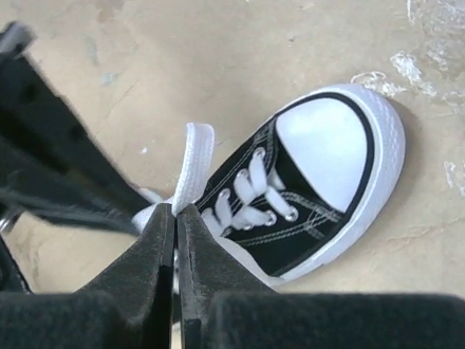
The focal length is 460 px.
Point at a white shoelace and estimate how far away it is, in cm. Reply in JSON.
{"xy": [255, 185], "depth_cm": 27.6}
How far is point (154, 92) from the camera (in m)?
0.395
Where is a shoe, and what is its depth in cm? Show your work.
Pixel: (292, 199)
Edge pixels: (272, 116), (314, 269)
Apparent span = √((314 − 272)² + (269 − 116)²) = 159 px
Physical span ≈ 9.6 cm
Distance = focal length × physical span ÷ apparent span = 460 × 9.6 ÷ 159 = 27.8 cm
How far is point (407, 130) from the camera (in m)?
0.264
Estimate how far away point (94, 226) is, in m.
0.255
